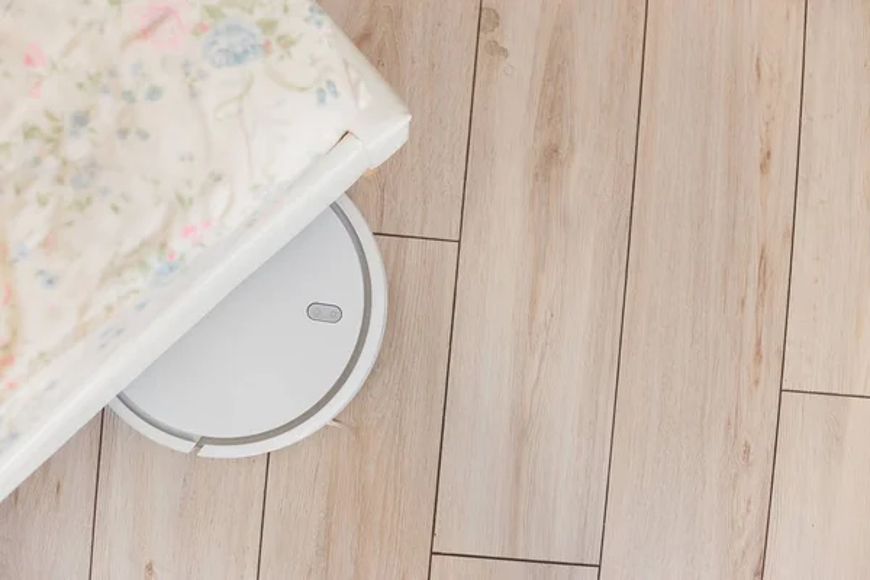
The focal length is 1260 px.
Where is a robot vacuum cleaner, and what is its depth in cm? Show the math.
Location: (271, 348)
Edge pixels: (164, 444), (379, 255)
Size in the image = sqrt((379 - 164)**2 + (444 - 255)**2) = 286 px
True size ~ 33.0 cm
Distance from the camera = focal length * true size / size in the image = 1260 * 33.0 / 286 = 145.4 cm
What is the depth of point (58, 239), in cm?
105.6
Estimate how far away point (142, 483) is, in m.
1.623
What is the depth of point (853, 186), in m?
1.631
